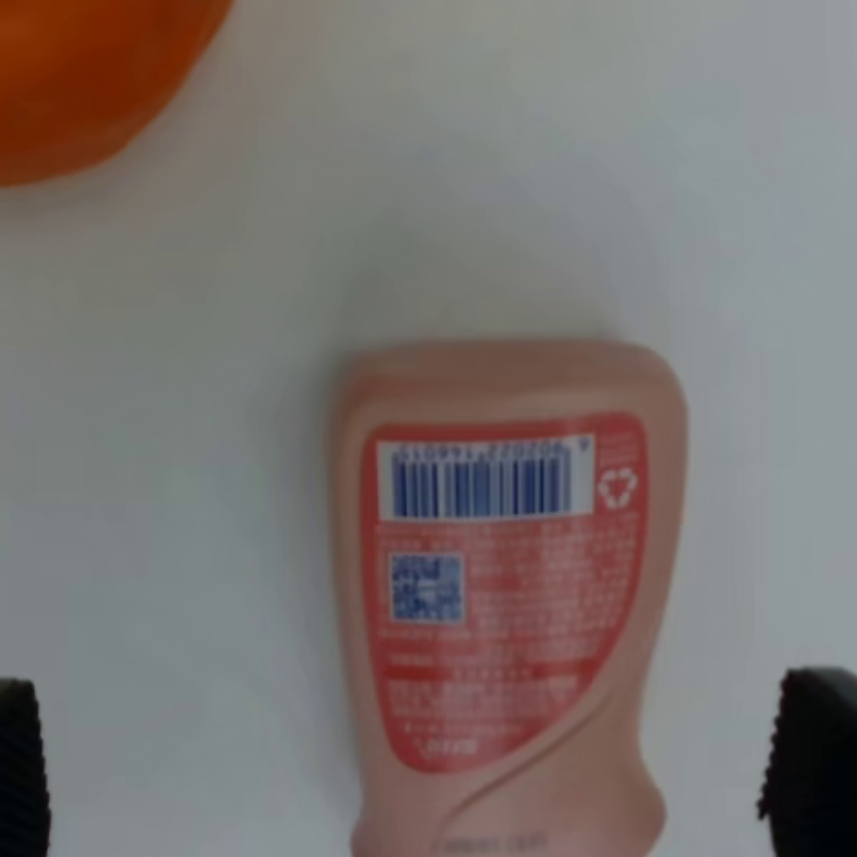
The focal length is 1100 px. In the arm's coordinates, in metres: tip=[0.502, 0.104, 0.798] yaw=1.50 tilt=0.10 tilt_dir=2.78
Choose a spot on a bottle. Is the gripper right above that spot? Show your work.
Bottle: at (507, 478)
Spot straight below the gripper: (384, 576)
Gap right in the image ~ 0.017 m
Gap up in the image ~ 0.015 m
Image right, in the arm's axes = (cos(yaw), sin(yaw)) = (cos(1.50), sin(1.50)) = (0.071, 0.997)
Image up, in the arm's axes = (-sin(yaw), cos(yaw)) = (-0.997, 0.071)
Move = gap right * image right + gap up * image up = 0.017 * (0.071, 0.997) + 0.015 * (-0.997, 0.071) = (-0.014, 0.018) m
New position = tip + move = (0.502, 0.104) + (-0.014, 0.018) = (0.488, 0.122) m
Distance to move = sqrt((-0.014)**2 + 0.018**2) = 0.023 m
Lined up (within 0.02 m)? 0.023 >= 0.02, so no
